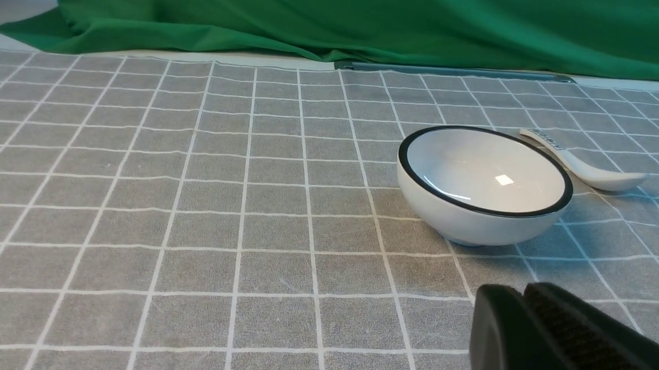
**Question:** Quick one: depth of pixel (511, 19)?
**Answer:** 61.9 centimeters

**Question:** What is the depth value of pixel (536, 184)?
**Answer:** 35.5 centimeters

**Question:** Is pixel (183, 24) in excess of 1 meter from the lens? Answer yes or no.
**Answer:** no

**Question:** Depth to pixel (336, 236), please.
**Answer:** 34.9 centimeters

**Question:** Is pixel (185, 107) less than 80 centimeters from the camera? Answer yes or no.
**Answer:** yes

